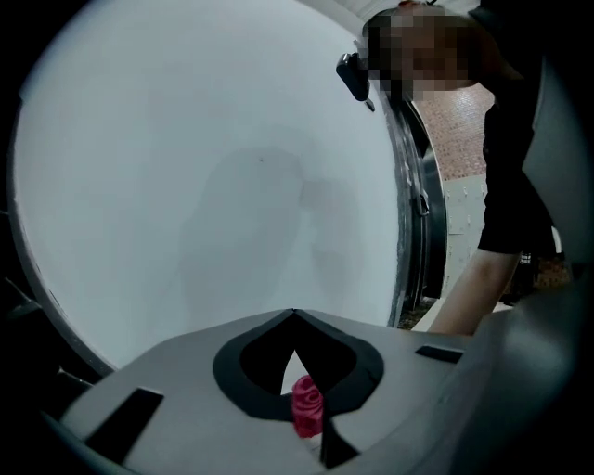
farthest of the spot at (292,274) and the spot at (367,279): The spot at (367,279).
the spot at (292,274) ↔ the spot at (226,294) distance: 136 millimetres.
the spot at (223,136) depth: 231 millimetres.
